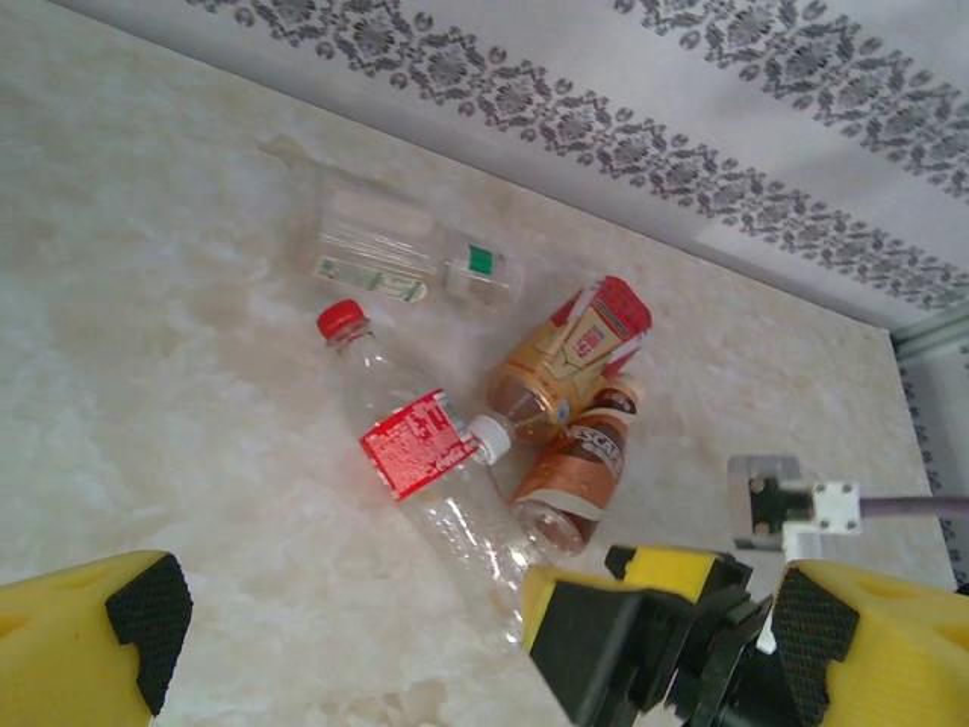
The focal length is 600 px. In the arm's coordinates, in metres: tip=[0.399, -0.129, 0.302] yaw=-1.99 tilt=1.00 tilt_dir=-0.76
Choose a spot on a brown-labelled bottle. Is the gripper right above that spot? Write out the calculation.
Brown-labelled bottle: pixel (585, 462)
Where the gripper would land: (233, 636)
Offset right in the image ≈ 0.193 m
Offset up in the image ≈ 0.109 m
Image right, in the arm's axes = (cos(yaw), sin(yaw)) = (cos(-1.99), sin(-1.99)) = (-0.407, -0.913)
Image up, in the arm's axes = (-sin(yaw), cos(yaw)) = (0.913, -0.407)
Move = offset right × image right + offset up × image up = 0.193 × (-0.407, -0.913) + 0.109 × (0.913, -0.407) = (0.021, -0.221) m
New position = tip + move = (0.399, -0.129) + (0.021, -0.221) = (0.420, -0.350) m
Distance to move = √(0.021² + (-0.221)²) = 0.222 m
Lined up (within 0.02 m)? 0.222 ≥ 0.02, so no
